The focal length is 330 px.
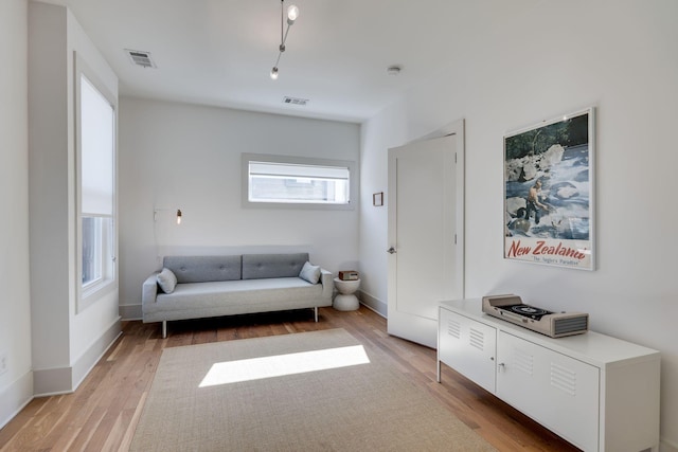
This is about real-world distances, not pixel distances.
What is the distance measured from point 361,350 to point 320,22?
287 centimetres

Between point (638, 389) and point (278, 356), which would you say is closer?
point (638, 389)

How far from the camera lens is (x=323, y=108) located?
4508mm

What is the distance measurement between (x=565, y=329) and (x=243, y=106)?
13.9ft

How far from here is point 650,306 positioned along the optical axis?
5.68 feet

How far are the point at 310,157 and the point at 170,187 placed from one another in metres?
1.96

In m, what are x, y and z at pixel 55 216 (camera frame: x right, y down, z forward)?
(-2.05, -0.07, 2.42)

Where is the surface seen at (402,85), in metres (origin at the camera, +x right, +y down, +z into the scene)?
(0.70, -1.56, 3.71)

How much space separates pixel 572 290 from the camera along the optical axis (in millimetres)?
2107

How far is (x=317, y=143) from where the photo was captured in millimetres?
5027

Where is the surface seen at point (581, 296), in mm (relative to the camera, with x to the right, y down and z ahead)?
(1489, 437, 2061)

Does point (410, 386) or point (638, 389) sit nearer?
point (638, 389)

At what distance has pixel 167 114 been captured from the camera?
4.32 meters

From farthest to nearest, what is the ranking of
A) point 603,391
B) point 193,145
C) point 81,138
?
point 193,145 > point 81,138 > point 603,391

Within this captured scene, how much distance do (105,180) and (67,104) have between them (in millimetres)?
1044

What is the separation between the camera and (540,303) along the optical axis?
230 cm

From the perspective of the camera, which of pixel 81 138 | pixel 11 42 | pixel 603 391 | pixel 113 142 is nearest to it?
pixel 603 391

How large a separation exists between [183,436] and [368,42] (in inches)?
123

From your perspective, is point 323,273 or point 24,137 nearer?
point 24,137

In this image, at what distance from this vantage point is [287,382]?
2598mm

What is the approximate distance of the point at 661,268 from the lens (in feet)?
5.54

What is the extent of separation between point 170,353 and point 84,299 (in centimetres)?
88

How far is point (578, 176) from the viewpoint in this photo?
2.06 m
